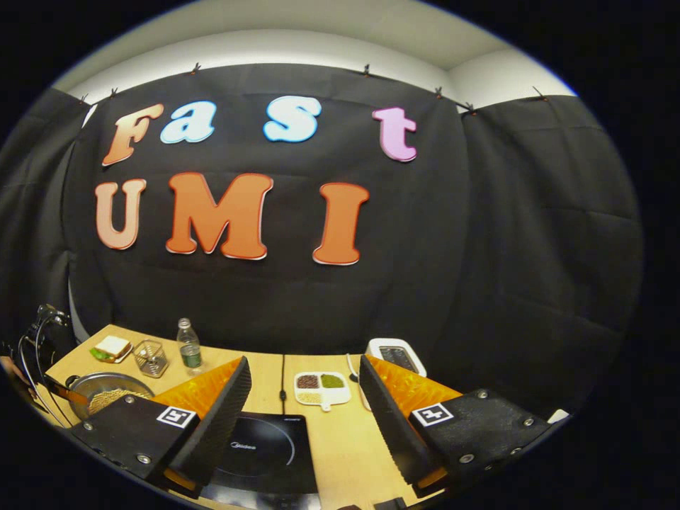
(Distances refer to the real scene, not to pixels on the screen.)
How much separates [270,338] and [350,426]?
0.516 metres

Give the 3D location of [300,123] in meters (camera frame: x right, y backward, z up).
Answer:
(-0.118, -0.671, 0.534)

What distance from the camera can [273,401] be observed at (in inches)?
16.52

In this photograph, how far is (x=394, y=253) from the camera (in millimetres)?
870

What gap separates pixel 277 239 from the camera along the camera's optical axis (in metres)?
0.726

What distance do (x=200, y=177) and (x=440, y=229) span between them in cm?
95.6

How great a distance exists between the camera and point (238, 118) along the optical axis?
591mm

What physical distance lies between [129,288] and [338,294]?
0.831 m

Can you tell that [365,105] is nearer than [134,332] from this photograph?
No

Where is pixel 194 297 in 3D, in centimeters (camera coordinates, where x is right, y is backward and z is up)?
(-51.3, -66.9, -17.2)

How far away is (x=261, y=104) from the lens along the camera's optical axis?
0.601m

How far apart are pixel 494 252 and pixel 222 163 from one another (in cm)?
110.2

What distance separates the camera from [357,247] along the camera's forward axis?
81.8 centimetres

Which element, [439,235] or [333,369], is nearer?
[333,369]

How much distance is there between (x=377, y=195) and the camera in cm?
81.2

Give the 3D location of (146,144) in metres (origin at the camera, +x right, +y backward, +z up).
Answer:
(-0.667, -0.488, 0.470)

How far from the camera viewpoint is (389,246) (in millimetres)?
860

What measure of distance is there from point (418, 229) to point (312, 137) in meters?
0.564

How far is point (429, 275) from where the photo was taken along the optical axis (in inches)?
36.67

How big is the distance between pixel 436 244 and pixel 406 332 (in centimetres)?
46.5

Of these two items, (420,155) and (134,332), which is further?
(420,155)
